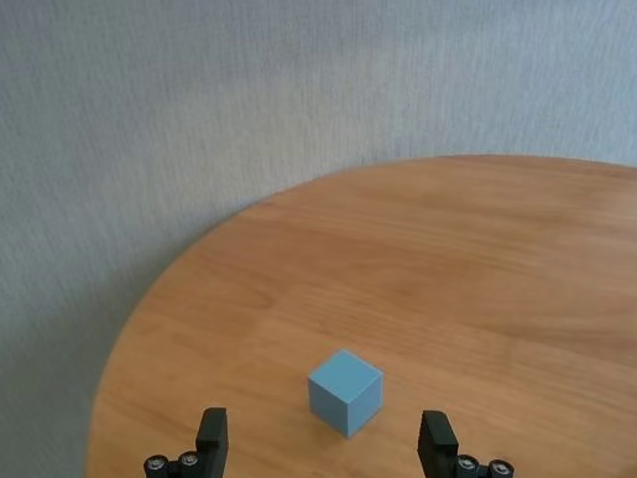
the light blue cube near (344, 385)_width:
4.3 cm
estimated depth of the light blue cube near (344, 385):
26.2 cm
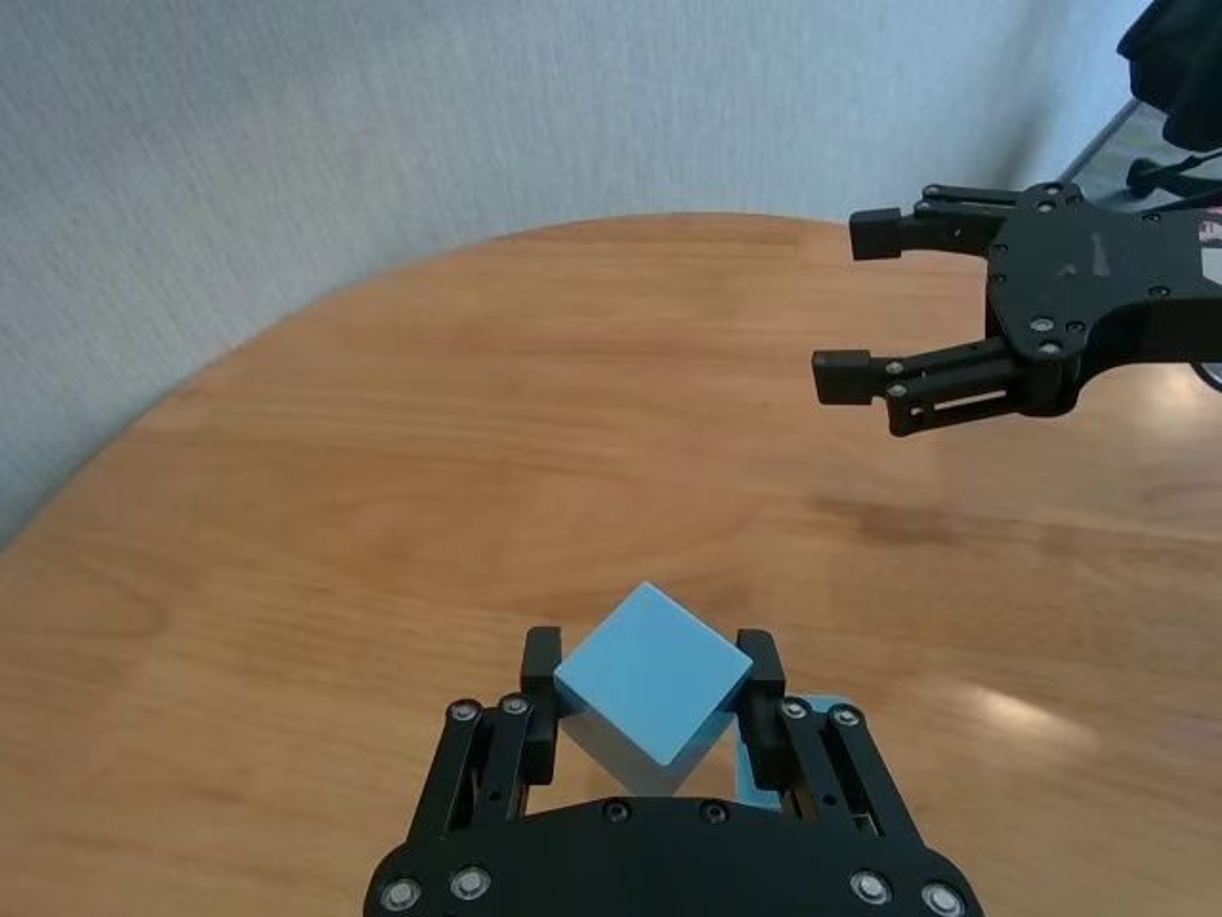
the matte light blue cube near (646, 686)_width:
3.4 cm
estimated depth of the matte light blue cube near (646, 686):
15.6 cm
